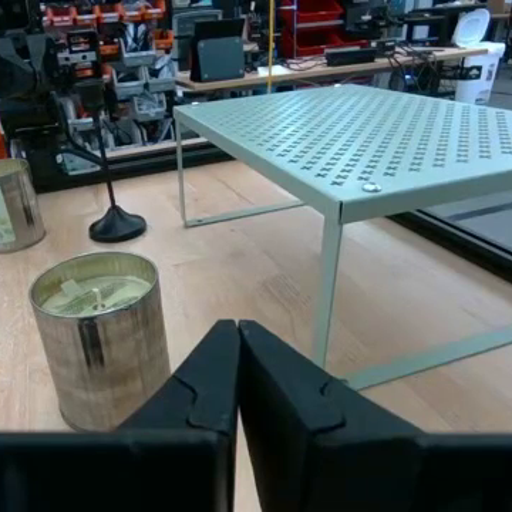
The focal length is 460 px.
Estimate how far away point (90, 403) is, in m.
0.27
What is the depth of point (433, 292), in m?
0.38
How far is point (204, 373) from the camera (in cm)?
7.7
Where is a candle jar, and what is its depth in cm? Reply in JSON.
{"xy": [96, 293], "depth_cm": 28.7}
